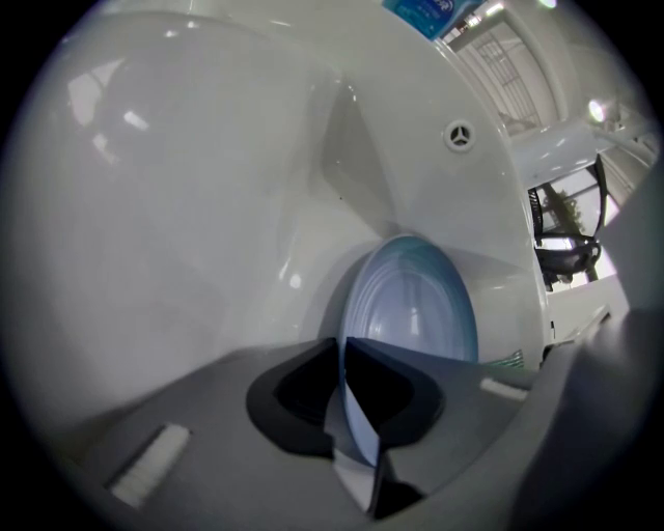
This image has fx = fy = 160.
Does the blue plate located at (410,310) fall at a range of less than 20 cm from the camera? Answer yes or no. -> Yes
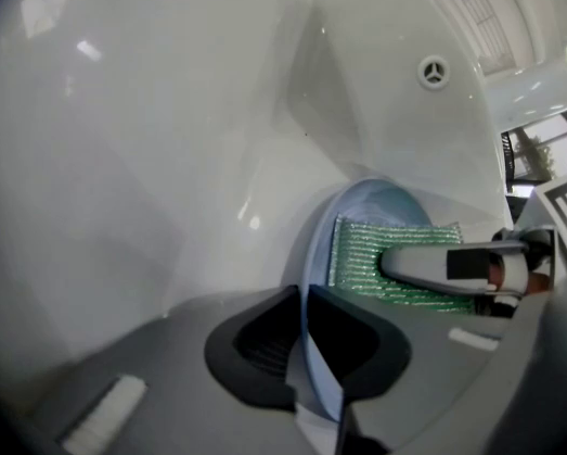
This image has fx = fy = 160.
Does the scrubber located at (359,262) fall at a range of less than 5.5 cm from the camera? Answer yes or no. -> No
